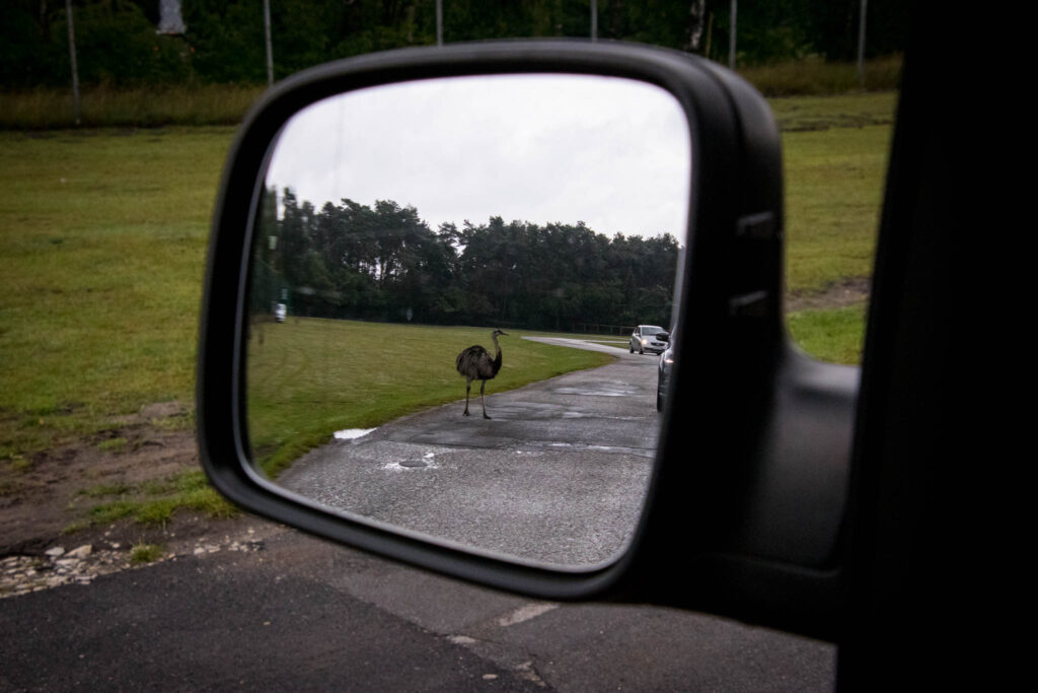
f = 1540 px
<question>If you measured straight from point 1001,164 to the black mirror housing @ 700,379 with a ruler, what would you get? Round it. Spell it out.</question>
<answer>Thirteen centimetres.</answer>
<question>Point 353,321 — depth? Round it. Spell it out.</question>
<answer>Seventy-three centimetres.</answer>
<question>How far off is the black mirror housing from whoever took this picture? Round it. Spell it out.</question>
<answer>Fifty-eight centimetres.</answer>
